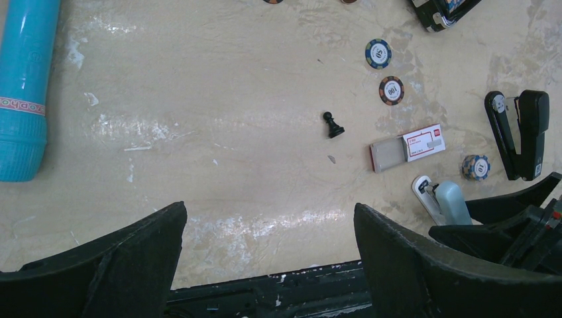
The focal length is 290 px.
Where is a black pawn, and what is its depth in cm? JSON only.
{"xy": [333, 126], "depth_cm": 35.4}
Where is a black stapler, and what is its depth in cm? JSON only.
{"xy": [523, 132], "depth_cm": 42.0}
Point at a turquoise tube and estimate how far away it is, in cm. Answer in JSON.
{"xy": [23, 86], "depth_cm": 23.9}
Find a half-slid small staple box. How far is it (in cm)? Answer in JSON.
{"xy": [407, 146], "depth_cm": 39.1}
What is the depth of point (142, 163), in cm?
30.1
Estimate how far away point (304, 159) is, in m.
0.358
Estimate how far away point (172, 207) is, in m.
0.131
